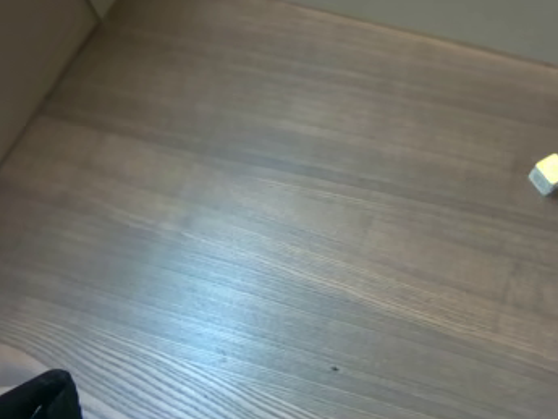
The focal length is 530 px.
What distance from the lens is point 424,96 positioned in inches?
26.07

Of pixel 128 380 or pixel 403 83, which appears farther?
pixel 403 83

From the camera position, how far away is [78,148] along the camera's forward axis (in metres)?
0.70

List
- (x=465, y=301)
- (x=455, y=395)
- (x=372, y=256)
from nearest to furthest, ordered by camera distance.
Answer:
(x=455, y=395)
(x=465, y=301)
(x=372, y=256)

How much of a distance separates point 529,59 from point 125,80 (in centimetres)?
54.5

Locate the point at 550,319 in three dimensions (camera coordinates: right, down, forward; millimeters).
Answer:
(285, 116, 521)

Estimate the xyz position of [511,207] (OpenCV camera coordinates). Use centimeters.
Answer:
(26.9, -0.2, 57.9)

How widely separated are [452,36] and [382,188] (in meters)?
0.24

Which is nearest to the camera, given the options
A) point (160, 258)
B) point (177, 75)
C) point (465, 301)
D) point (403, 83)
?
point (465, 301)

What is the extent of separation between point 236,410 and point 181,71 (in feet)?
1.47

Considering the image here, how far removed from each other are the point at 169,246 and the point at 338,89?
0.29 meters

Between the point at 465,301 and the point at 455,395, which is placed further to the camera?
the point at 465,301

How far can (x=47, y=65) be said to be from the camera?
73.0 centimetres

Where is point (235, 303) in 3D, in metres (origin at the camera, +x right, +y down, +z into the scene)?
(-0.046, 0.103, 0.582)

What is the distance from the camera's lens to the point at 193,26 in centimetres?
76.9

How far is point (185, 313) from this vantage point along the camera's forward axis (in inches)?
23.08

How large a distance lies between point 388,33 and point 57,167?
0.47 metres

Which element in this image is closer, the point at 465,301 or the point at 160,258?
the point at 465,301

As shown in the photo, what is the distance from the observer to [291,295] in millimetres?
576

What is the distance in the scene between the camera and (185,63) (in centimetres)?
74.1

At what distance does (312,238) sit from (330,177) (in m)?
0.08

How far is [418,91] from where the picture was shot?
66.6 centimetres

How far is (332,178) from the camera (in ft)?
2.07
